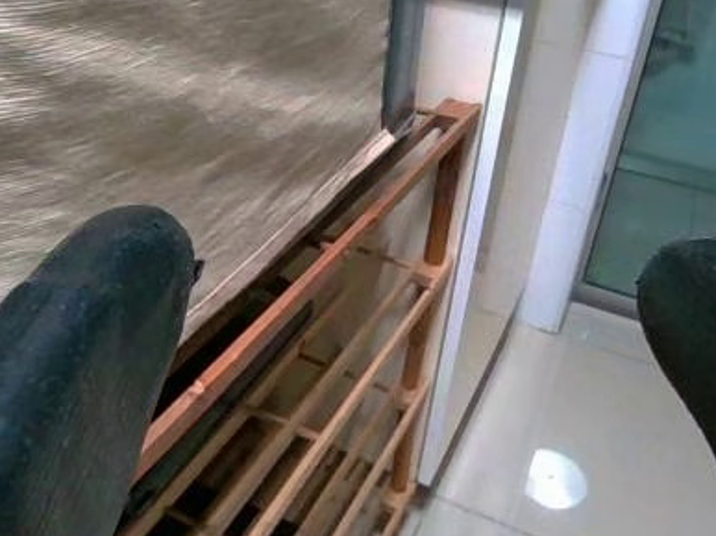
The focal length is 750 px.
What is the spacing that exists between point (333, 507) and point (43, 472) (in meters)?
0.797

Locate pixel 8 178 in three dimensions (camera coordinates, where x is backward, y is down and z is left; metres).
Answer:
(-0.253, -0.031, 0.120)

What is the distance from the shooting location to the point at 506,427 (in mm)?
1090

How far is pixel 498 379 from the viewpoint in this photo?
3.800 feet

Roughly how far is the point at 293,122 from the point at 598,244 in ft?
3.472

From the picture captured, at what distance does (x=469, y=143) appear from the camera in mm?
715

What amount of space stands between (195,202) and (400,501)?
71.7 cm

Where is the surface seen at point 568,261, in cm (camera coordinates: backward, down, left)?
(-118.4, -1.1, -33.4)

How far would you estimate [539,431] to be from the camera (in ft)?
3.579

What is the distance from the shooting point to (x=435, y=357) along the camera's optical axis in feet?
2.856

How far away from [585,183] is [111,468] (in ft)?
3.640

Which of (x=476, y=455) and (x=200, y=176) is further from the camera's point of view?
(x=476, y=455)

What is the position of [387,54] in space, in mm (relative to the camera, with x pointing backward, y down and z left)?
(-503, -148, -20)

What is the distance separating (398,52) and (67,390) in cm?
48.8

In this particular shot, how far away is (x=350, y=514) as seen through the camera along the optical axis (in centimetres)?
85.0

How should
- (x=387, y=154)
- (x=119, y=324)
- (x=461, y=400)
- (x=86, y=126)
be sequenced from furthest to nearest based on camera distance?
(x=461, y=400) → (x=387, y=154) → (x=86, y=126) → (x=119, y=324)

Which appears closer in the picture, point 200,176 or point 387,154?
point 200,176

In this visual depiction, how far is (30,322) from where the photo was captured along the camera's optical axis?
0.225ft

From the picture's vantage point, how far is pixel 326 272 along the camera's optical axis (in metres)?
0.481

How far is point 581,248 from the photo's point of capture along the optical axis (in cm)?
117.7

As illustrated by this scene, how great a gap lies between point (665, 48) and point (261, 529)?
0.985 meters

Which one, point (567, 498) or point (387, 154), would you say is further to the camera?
point (567, 498)

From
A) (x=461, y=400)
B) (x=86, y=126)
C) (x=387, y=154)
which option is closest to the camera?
(x=86, y=126)
